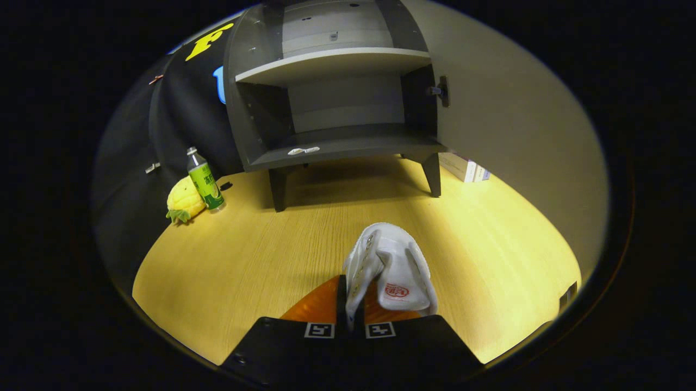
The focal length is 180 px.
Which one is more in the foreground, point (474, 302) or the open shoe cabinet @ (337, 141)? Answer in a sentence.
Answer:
When point (474, 302) and the open shoe cabinet @ (337, 141) are compared by distance to the camera, the closer is point (474, 302).
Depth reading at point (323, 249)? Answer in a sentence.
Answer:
From the lens, point (323, 249) is about 24.0 cm away.
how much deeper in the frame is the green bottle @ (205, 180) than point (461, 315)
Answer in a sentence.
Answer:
Measured from the camera, the green bottle @ (205, 180) sits behind point (461, 315) by 21.6 cm.
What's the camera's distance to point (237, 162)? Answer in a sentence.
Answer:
Point (237, 162) is at a depth of 62.3 cm.
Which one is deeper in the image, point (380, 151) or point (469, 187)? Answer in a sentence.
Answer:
Comparing point (380, 151) and point (469, 187), the more distant object is point (469, 187).
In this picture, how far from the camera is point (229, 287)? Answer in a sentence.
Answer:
Point (229, 287) appears at a camera distance of 18.2 cm.
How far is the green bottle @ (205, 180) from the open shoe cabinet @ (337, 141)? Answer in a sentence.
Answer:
The segment joining the green bottle @ (205, 180) and the open shoe cabinet @ (337, 141) has a length of 35.5 cm.
